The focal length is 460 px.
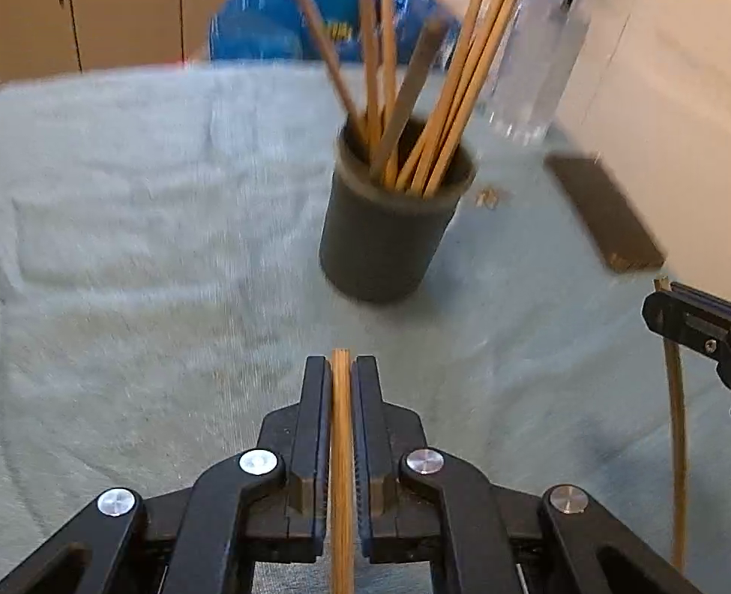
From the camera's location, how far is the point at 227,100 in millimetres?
433

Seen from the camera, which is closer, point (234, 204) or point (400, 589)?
point (400, 589)

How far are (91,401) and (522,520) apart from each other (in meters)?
0.24

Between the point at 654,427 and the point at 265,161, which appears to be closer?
the point at 654,427

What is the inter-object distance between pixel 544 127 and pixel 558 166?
0.228ft

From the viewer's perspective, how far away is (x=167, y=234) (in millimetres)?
314

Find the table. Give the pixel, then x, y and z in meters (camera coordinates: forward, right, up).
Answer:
[105,277], at (0.280, -0.178, 0.010)

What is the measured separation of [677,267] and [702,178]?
0.12 metres

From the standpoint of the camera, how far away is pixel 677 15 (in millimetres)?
399

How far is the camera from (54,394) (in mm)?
224

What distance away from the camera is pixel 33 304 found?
25.3cm

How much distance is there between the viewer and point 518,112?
475 millimetres

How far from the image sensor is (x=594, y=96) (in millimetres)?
588

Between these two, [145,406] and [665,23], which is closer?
[145,406]

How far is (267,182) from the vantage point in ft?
1.20

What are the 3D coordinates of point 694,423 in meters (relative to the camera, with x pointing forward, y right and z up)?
(0.291, 0.263, -0.108)

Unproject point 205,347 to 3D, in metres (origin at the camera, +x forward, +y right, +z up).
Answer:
(0.268, -0.097, -0.032)

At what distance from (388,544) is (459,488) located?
0.63 inches
